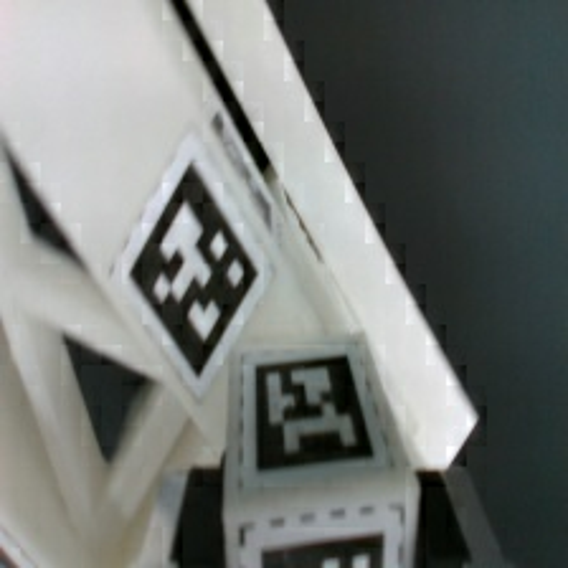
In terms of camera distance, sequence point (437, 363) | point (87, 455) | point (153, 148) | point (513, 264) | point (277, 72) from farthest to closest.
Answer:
point (513, 264)
point (437, 363)
point (277, 72)
point (87, 455)
point (153, 148)

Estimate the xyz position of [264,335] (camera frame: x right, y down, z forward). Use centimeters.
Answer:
(-0.6, 0.8, 9.9)

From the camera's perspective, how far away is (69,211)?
0.091 meters

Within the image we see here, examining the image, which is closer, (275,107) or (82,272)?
(82,272)

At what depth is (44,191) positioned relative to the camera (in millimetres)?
90

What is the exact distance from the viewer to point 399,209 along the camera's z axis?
0.620 ft

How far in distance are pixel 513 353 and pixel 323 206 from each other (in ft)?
0.399

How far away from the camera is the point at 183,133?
89 mm

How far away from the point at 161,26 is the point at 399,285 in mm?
111

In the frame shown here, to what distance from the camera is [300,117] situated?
148mm

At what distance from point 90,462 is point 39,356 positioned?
2.2 centimetres

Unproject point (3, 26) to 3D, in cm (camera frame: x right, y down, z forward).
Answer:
(-5.9, -3.0, 8.3)

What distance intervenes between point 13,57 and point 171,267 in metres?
0.040

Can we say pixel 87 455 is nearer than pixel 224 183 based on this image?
No

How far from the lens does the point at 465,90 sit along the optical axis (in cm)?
18.0

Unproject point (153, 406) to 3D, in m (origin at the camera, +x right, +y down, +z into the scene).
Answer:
(-0.036, 0.019, 0.107)

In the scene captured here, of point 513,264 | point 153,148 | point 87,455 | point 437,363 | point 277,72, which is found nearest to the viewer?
point 153,148

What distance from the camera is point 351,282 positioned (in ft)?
0.532

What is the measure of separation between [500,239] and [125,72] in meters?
0.177

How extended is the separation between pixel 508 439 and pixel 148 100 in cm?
21.1

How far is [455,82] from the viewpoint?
0.587 ft

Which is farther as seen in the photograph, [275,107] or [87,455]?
[275,107]

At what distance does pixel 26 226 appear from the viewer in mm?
109
